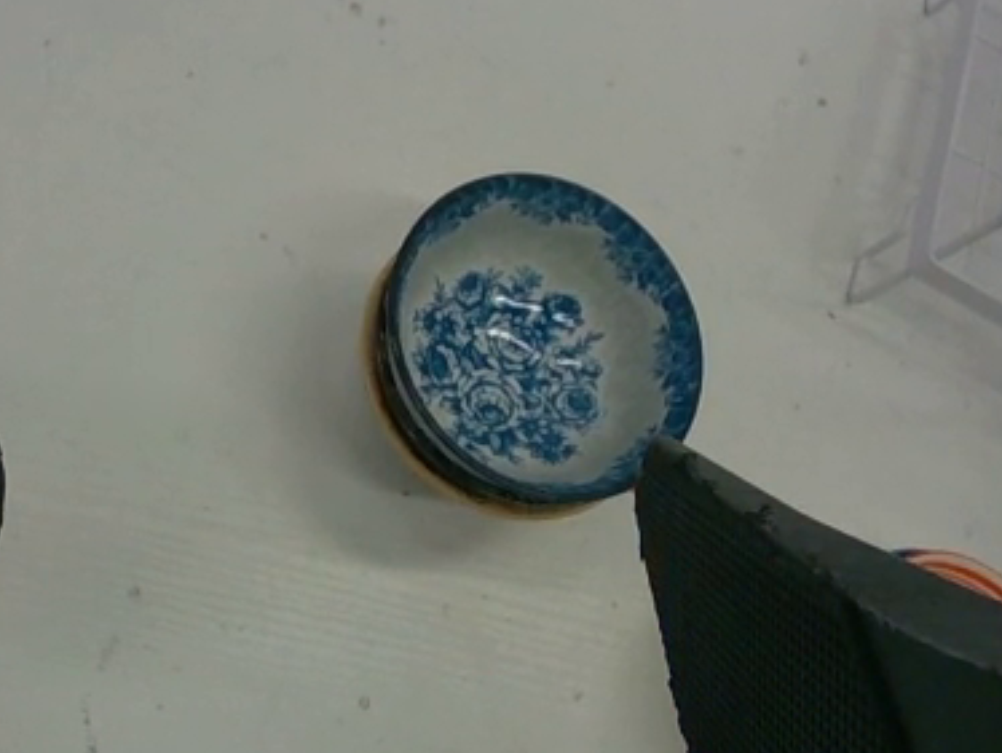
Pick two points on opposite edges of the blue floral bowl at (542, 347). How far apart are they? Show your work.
True span ≈ 11.8 cm
Edges: (541, 175), (541, 505)
Apparent span = 505 - 175 = 330 px
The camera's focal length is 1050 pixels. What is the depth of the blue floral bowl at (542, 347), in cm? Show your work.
Depth = focal length * true span / apparent span = 1050 * 11.8 / 330 = 37.5 cm
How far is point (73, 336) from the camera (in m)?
0.400
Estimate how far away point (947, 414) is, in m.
0.507
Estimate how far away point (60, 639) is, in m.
0.361
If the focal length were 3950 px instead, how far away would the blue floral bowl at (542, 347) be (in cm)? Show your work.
Depth = focal length * true span / apparent span = 3950 * 11.8 / 330 = 141.2 cm
